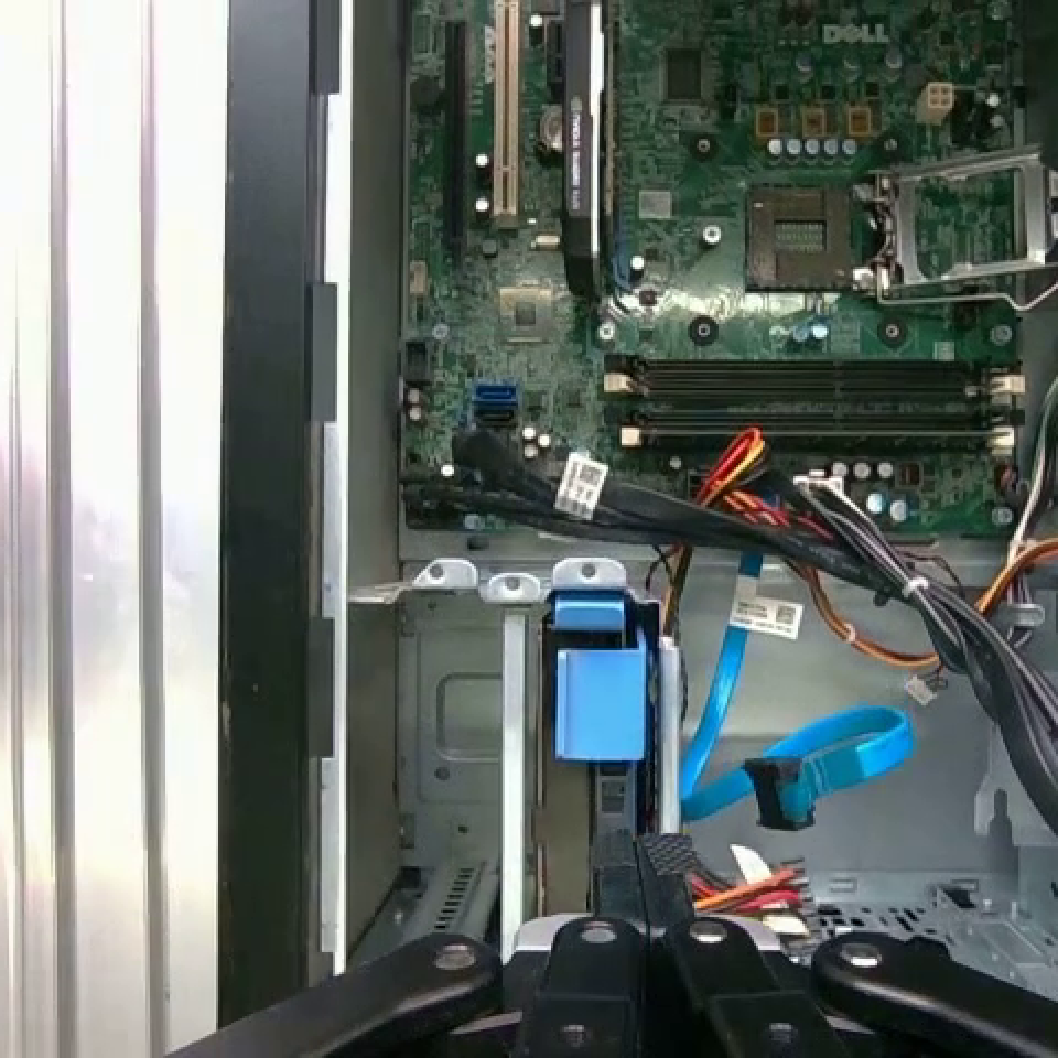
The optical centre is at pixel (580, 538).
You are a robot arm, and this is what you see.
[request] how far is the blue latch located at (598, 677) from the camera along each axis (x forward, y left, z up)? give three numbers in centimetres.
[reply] (20.9, -0.4, -3.3)
